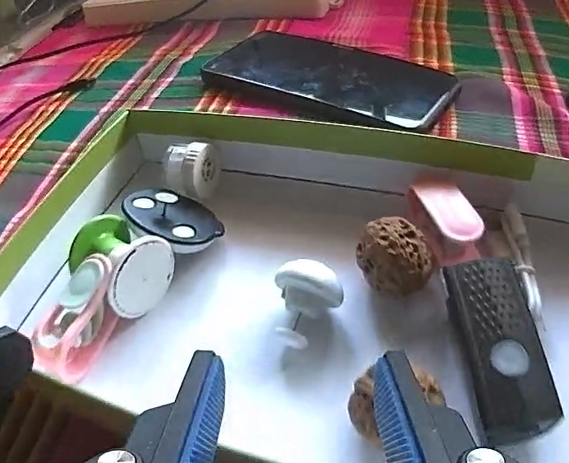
Q: Give the pixel coordinates of a pink clip. If it isn't there, say "missing".
A: (73, 335)
Q: The surface at (545, 341) vs the surface at (160, 7), which is nearer the lens?
A: The surface at (545, 341)
Q: Can you see a black phone? Yes or no?
A: Yes
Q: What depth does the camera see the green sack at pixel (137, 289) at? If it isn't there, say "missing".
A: missing
Q: What is the distance between the surface at (346, 264) and the surface at (318, 412), measured point to point?
A: 2.7 in
